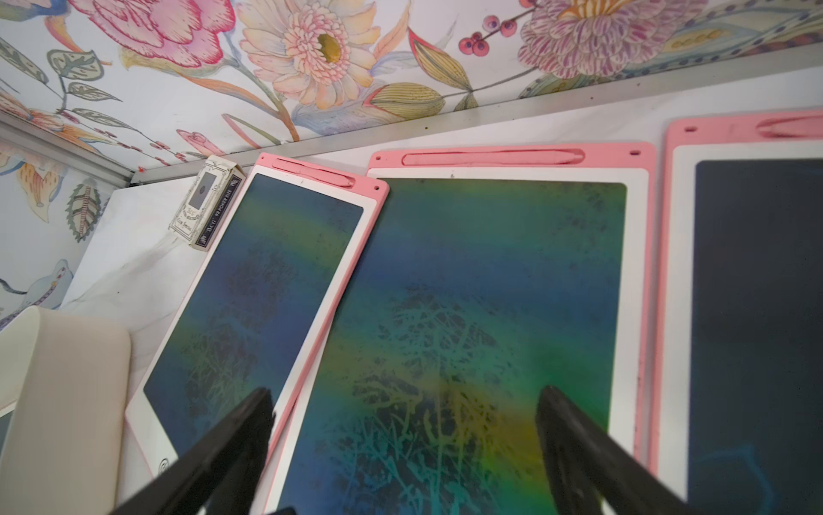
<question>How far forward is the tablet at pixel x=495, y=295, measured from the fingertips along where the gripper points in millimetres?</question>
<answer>78 mm.</answer>
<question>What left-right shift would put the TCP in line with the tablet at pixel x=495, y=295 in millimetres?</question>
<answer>54 mm to the right.</answer>
